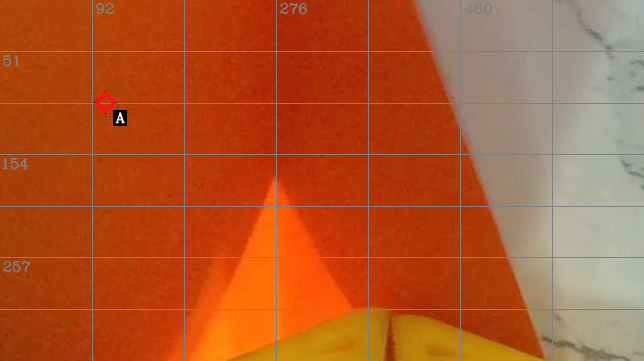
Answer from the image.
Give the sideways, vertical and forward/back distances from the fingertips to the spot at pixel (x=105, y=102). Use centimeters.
Left 3cm, up 4cm, forward 0cm
